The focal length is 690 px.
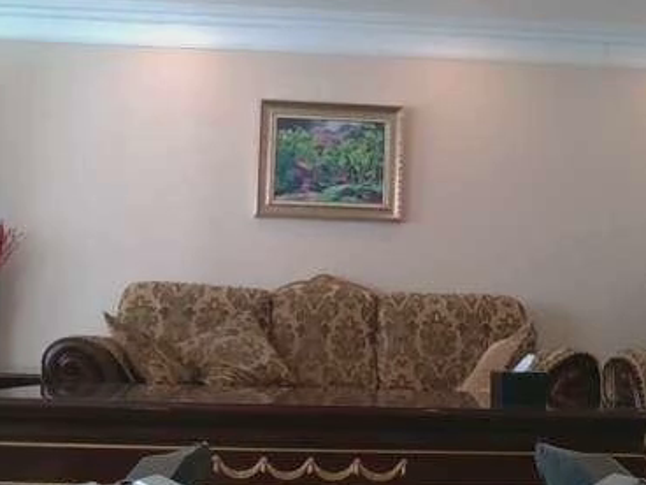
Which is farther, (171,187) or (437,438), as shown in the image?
(171,187)

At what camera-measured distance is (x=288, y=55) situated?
12.931 ft

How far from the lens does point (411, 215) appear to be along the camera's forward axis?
3812 mm

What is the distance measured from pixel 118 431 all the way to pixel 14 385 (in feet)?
4.659

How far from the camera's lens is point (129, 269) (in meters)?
3.729

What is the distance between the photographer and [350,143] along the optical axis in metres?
3.855

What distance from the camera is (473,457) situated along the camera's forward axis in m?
1.584

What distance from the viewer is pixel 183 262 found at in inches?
147.37

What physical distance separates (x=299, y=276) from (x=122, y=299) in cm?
93.1

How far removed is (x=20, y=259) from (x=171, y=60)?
136.1 cm

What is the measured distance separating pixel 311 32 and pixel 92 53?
1.219 metres

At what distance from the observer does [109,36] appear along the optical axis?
392.5cm

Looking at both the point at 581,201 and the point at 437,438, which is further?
the point at 581,201

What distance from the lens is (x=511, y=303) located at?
3452 mm

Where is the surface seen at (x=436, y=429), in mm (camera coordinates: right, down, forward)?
(267, 441, 1584)

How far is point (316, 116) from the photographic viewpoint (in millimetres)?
3872

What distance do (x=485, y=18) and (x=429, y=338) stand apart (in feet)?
6.163

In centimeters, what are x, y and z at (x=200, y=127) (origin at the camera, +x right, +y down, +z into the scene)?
(-66.9, -62.8, 386.3)

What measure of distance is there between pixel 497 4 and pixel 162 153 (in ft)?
6.559

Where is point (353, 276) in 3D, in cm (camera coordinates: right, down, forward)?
(16.9, 19.0, 375.2)
